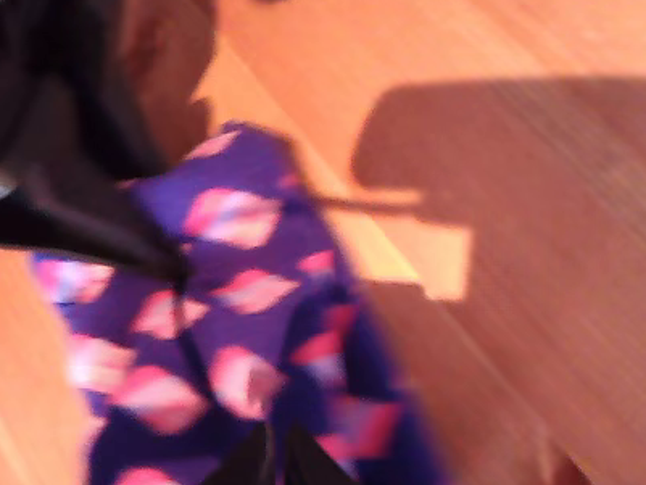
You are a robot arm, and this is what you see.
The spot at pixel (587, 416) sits 18.9 cm from the camera.
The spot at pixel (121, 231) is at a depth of 18.4 cm.
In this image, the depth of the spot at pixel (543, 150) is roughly 20.2 cm.
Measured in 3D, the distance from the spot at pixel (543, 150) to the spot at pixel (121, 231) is 11.3 cm.
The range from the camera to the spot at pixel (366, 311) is 20.2 cm.
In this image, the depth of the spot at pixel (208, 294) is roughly 19.1 cm.
